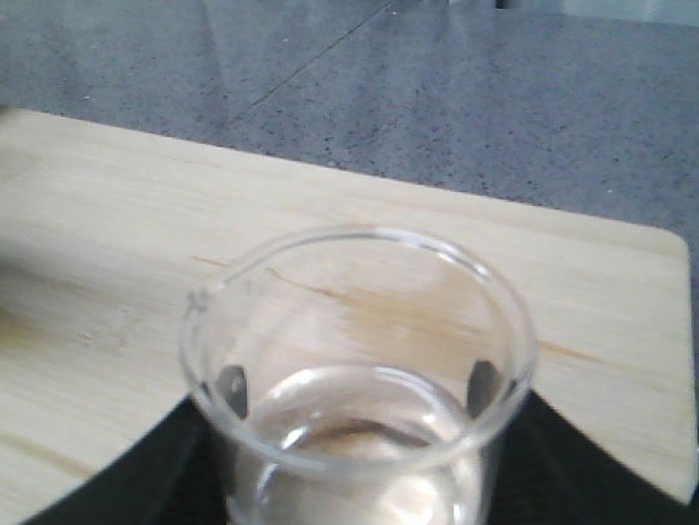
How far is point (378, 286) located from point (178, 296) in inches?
3.06

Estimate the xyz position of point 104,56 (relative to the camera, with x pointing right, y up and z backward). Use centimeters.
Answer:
(-16.2, 13.7, -41.7)

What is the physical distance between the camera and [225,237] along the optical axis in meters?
0.21

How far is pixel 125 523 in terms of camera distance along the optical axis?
69 millimetres

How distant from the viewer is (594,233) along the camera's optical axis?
0.21m

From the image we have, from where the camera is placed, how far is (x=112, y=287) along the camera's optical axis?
0.633ft

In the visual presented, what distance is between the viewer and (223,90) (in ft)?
1.20

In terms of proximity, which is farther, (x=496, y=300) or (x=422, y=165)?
(x=422, y=165)

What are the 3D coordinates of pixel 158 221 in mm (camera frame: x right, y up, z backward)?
(-67, 14, -222)

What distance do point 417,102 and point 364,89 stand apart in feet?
0.12

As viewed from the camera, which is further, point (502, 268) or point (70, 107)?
point (70, 107)

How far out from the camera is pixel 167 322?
17.9 cm

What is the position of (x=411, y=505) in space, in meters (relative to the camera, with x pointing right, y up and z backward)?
(0.009, -0.035, -0.091)

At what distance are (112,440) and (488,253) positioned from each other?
4.80 inches

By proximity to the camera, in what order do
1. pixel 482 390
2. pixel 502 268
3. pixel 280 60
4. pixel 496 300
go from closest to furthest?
pixel 482 390 < pixel 496 300 < pixel 502 268 < pixel 280 60

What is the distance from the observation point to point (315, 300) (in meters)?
0.13

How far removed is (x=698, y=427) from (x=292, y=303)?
0.336ft

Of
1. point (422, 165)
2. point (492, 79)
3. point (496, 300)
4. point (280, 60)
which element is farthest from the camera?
point (280, 60)

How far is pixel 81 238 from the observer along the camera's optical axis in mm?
214

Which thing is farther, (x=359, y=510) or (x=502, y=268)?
(x=502, y=268)

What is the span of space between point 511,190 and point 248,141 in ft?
0.43

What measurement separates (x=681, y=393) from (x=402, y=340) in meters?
0.08

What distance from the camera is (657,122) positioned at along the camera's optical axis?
32.0cm
